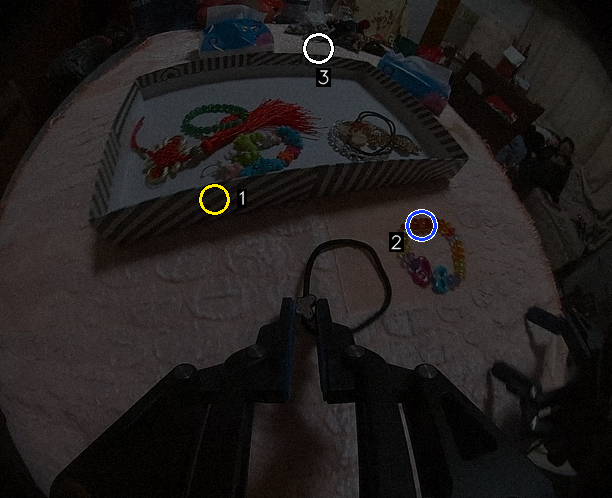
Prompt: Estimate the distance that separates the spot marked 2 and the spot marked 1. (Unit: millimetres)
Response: around 158 millimeters

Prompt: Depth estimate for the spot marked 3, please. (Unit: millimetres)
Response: around 367 millimeters

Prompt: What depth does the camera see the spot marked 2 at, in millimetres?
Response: around 177 millimeters

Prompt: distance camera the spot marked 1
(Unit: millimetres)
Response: around 127 millimeters

